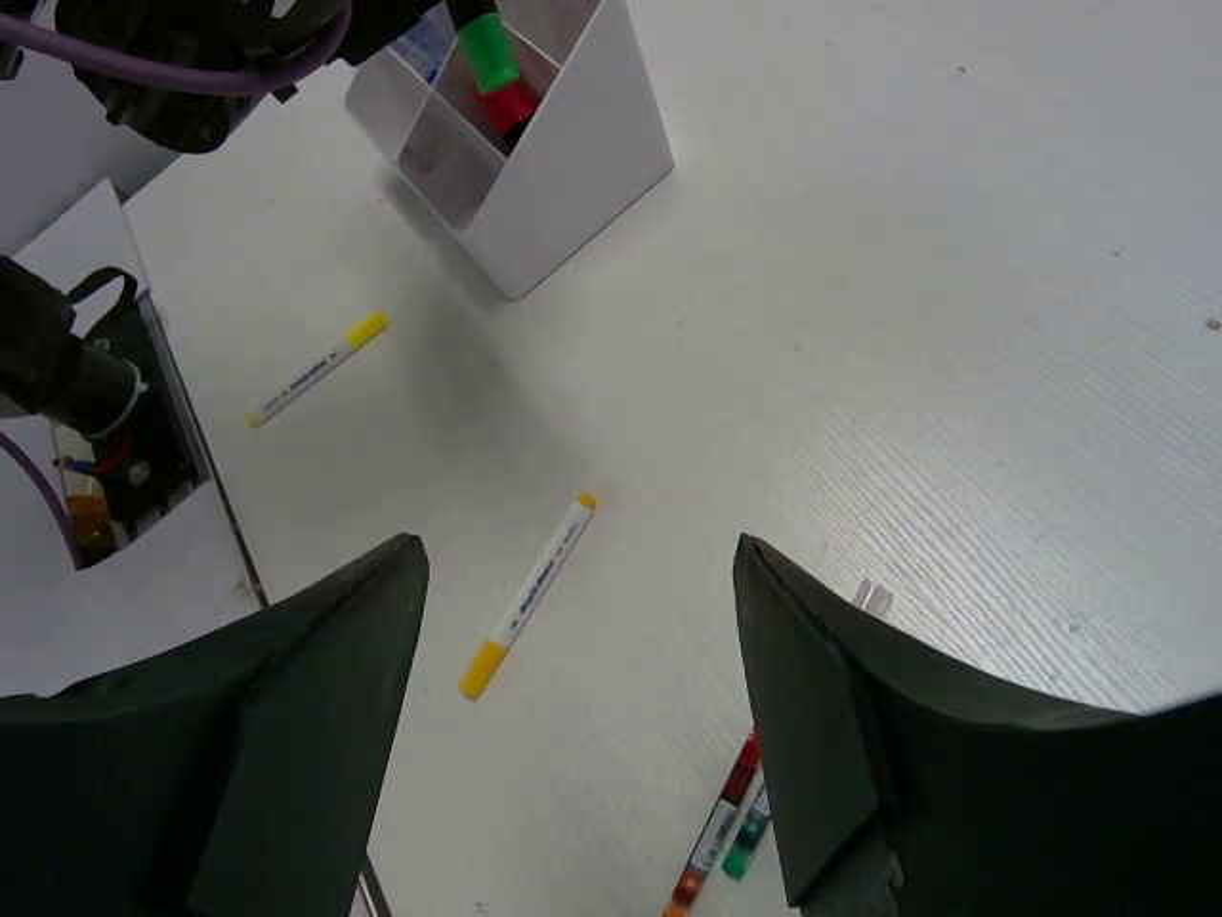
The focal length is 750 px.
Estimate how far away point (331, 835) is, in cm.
10.1
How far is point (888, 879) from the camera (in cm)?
7.4
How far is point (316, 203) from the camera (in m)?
0.603
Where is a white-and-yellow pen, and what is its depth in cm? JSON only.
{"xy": [527, 597], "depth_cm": 39.7}
